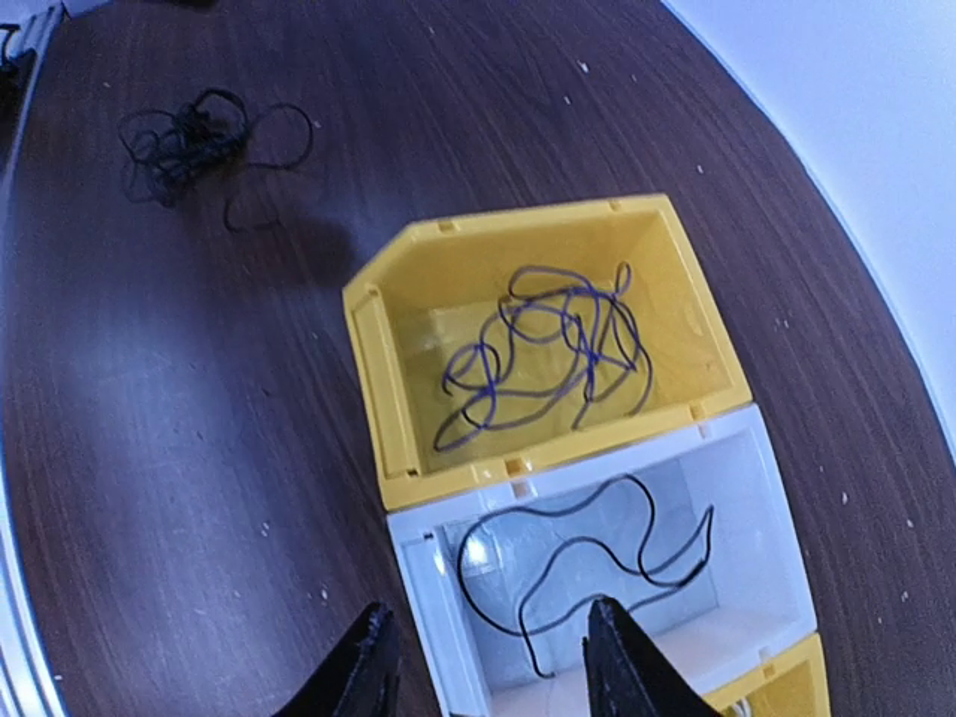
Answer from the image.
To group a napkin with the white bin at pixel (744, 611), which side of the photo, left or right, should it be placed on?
right
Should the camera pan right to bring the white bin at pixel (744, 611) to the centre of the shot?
yes
